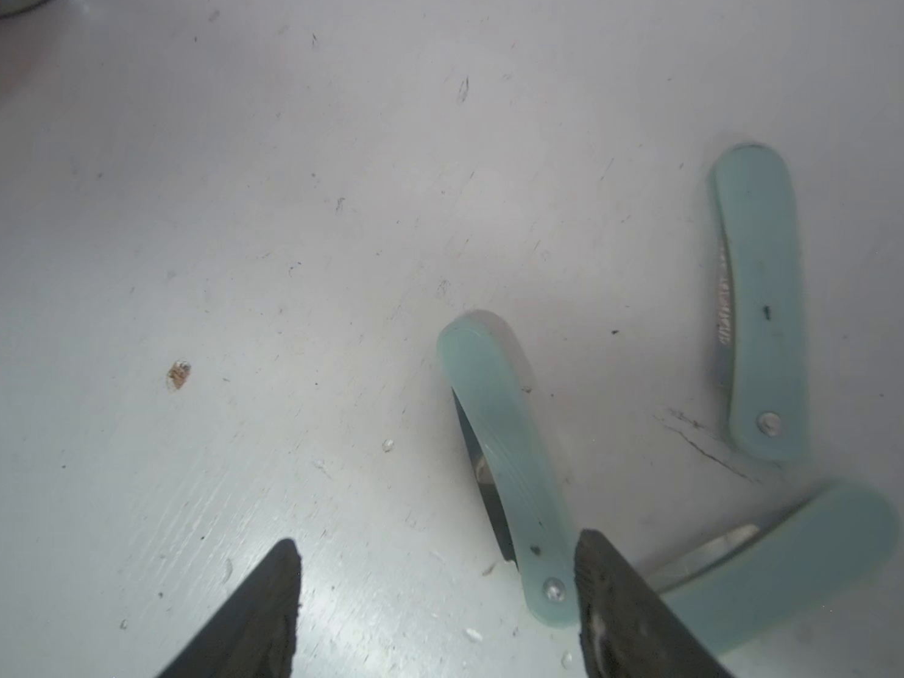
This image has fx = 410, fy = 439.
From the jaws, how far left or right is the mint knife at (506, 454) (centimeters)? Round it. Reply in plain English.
For the fingers to line up with the mint knife at (506, 454), the hand should shift 3 cm right.

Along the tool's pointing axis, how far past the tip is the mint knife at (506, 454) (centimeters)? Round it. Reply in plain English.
The approach-axis offset between the TCP and the mint knife at (506, 454) is 5 cm.

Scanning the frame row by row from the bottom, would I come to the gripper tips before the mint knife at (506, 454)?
Yes.

